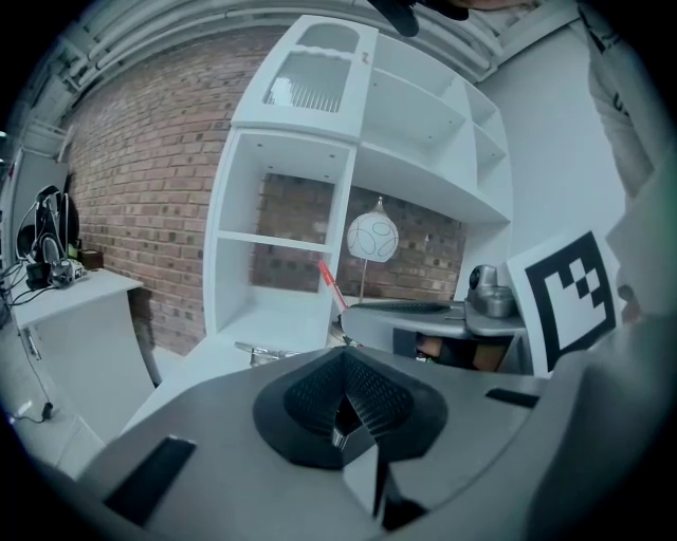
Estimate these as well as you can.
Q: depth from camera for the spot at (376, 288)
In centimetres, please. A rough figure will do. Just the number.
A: 71
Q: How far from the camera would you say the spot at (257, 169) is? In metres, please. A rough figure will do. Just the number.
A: 0.41
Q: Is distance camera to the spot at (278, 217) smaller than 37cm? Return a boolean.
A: false
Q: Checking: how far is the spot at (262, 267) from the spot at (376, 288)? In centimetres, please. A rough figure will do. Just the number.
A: 49
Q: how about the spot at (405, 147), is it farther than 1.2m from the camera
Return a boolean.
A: false
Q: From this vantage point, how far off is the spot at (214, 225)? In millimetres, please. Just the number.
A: 286
